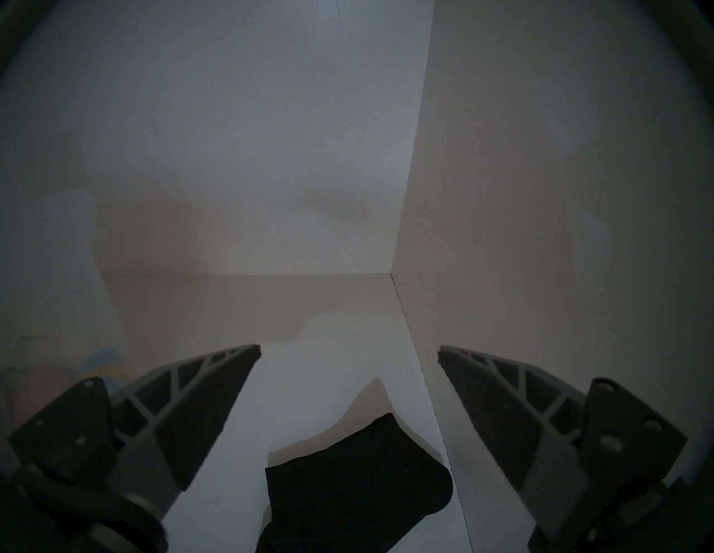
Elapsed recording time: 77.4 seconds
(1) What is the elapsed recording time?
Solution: 77.4 seconds
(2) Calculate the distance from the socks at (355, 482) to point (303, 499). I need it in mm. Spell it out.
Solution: Fifty-two millimetres.
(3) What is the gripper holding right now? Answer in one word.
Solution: Nothing
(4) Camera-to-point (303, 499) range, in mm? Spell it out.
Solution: Two hundred twenty-six millimetres.
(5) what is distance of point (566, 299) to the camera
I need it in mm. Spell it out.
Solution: One hundred forty-five millimetres.
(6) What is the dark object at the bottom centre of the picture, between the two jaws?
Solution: A piece of black fabric, likely a sock
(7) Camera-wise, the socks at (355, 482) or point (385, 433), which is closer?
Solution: The socks at (355, 482).
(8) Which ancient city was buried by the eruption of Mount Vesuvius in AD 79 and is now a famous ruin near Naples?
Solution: The city was Pompeii.
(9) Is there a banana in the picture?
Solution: No, there is no banana in view.
